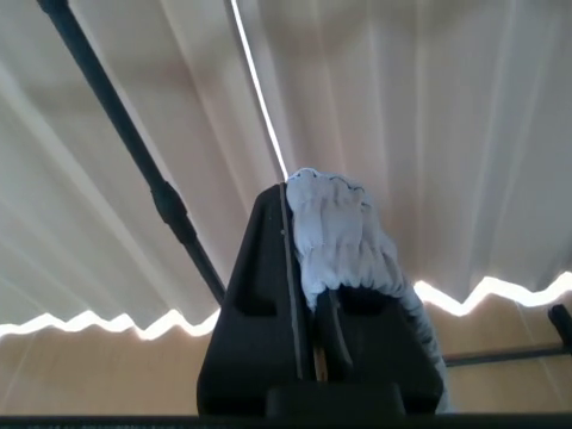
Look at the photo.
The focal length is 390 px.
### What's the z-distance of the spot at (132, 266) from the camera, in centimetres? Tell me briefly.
The distance from the camera to the spot at (132, 266) is 108.9 cm.

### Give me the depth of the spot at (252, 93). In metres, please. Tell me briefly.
The camera sees the spot at (252, 93) at a depth of 0.672 m.

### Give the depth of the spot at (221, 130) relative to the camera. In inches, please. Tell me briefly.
From the viewpoint of this photo, the spot at (221, 130) is 29.9 in away.

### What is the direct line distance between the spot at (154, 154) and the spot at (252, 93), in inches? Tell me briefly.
Between the spot at (154, 154) and the spot at (252, 93), the distance is 10.0 in.

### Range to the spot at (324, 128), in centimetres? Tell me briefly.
The spot at (324, 128) lies at roughly 74.2 cm from the camera.

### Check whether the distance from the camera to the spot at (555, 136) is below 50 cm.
no

